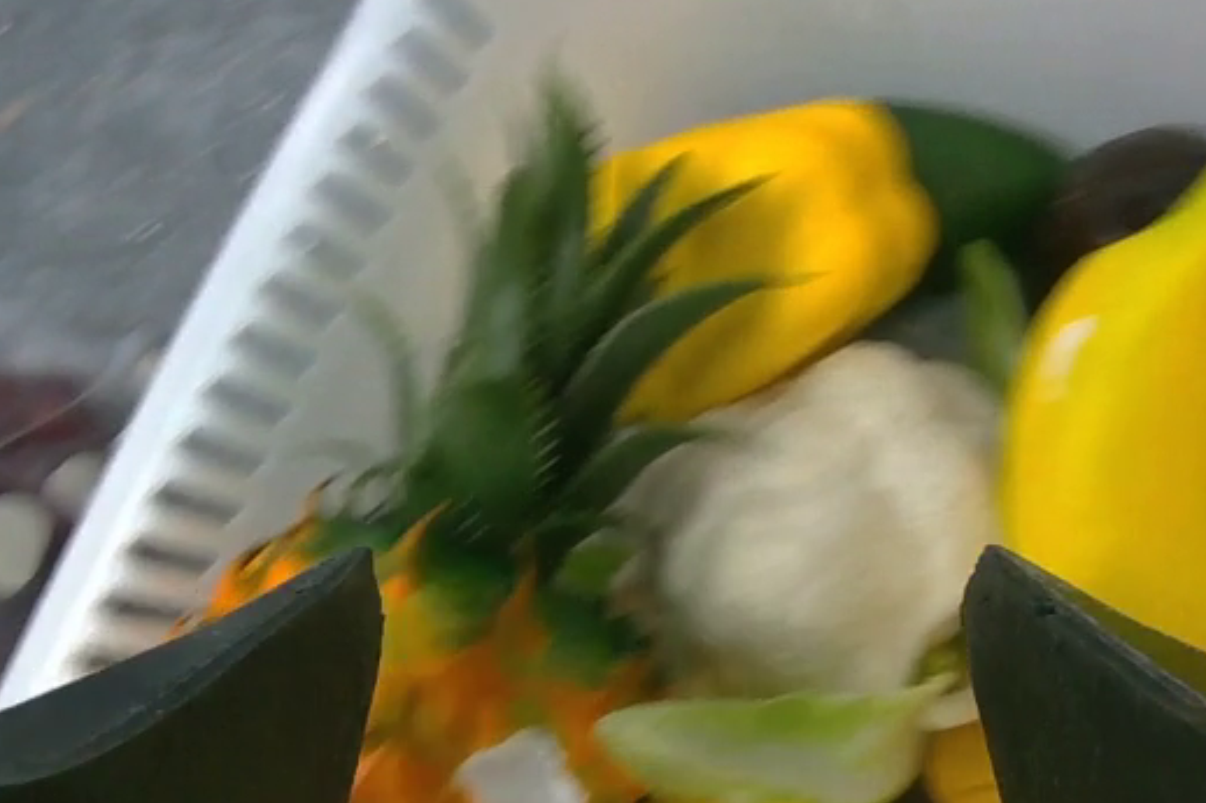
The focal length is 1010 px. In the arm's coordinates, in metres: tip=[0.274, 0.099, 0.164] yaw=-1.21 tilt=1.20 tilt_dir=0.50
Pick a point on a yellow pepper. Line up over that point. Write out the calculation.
Yellow pepper: at (795, 240)
Where the gripper would land: (754, 605)
Offset right in the picture: about 0.010 m
Offset up in the picture: about 0.077 m
Picture right, in the arm's axes = (cos(yaw), sin(yaw)) = (cos(-1.21), sin(-1.21)) = (0.353, -0.936)
Picture up, in the arm's axes = (-sin(yaw), cos(yaw)) = (0.936, 0.353)
Move = offset right * picture right + offset up * picture up = 0.010 * (0.353, -0.936) + 0.077 * (0.936, 0.353) = (0.076, 0.018) m
Goal = tip + move = (0.274, 0.099) + (0.076, 0.018) = (0.350, 0.117) m
Length of the move = sqrt(0.076^2 + 0.018^2) = 0.078 m
Lined up to begin with (within 0.02 m)? 0.078 >= 0.02, so no
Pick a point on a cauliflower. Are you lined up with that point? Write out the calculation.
Cauliflower: at (829, 520)
Where the gripper would land: (754, 605)
Offset right in the picture: about 0.015 m
Offset up in the picture: about 0.016 m
Picture right, in the arm's axes = (cos(yaw), sin(yaw)) = (cos(-1.21), sin(-1.21)) = (0.353, -0.936)
Picture up, in the arm's axes = (-sin(yaw), cos(yaw)) = (0.936, 0.353)
Move = offset right * picture right + offset up * picture up = 0.015 * (0.353, -0.936) + 0.016 * (0.936, 0.353) = (0.020, -0.008) m
Goal = tip + move = (0.274, 0.099) + (0.020, -0.008) = (0.294, 0.091) m
Length of the move = sqrt(0.020^2 + (-0.008)^2) = 0.022 m
Lined up (within 0.02 m)? 0.022 >= 0.02, so no
